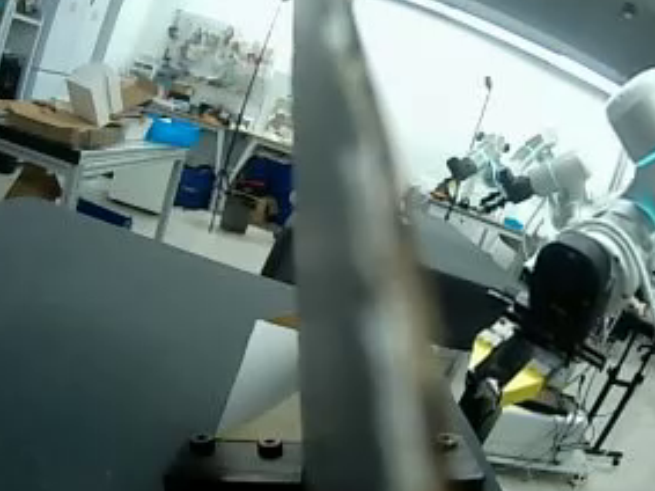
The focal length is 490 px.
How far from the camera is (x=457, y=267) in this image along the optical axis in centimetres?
131.3

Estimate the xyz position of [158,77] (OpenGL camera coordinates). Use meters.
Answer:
(-1.653, 1.630, -4.366)

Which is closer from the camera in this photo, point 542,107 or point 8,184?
point 8,184

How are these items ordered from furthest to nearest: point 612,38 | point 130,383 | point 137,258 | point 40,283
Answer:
point 612,38, point 137,258, point 40,283, point 130,383

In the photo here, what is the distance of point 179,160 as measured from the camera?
209.9 centimetres

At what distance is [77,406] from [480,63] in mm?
4879

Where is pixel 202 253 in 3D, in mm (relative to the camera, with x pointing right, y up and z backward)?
(-807, -56, -3087)

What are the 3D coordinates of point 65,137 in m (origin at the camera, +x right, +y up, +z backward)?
(-0.736, 0.296, -1.207)

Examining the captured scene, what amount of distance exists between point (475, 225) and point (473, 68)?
5.784 feet

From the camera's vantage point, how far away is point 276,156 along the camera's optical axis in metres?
4.040

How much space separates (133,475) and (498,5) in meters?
4.936

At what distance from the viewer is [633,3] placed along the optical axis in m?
3.690

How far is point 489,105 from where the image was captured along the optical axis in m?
4.540

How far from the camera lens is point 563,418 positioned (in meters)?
1.566

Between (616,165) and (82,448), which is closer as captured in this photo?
(82,448)

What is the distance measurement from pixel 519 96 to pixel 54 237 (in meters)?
4.816

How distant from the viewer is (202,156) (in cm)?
411.8

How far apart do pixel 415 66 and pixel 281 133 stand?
1474 mm

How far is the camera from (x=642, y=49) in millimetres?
4225

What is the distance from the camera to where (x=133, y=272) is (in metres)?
0.591

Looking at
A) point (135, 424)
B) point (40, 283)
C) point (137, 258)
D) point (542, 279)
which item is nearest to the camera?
point (135, 424)

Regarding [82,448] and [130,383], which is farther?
[130,383]

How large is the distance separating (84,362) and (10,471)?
0.489 feet
